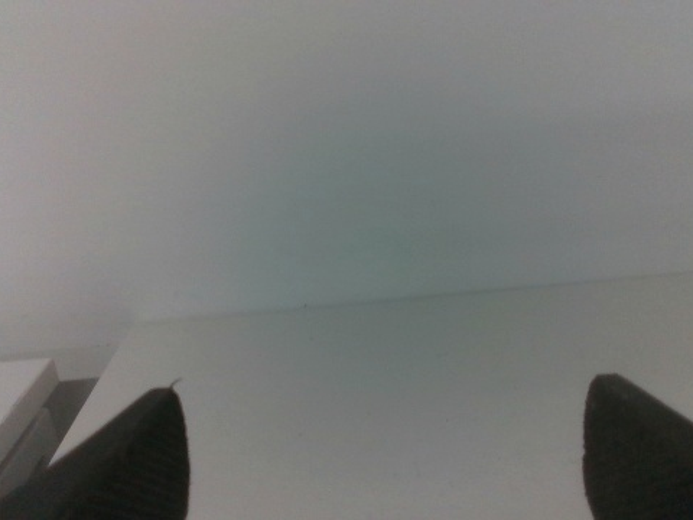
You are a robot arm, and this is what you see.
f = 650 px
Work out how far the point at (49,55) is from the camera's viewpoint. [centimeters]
It's roughly 57 cm from the lens.

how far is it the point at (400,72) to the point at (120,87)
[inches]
Roughly 10 in.

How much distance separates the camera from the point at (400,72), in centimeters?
Maybe 58 cm.

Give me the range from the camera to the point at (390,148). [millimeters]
Estimated at 606 mm.

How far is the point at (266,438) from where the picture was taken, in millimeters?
About 467 mm.

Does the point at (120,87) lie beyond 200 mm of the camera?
yes

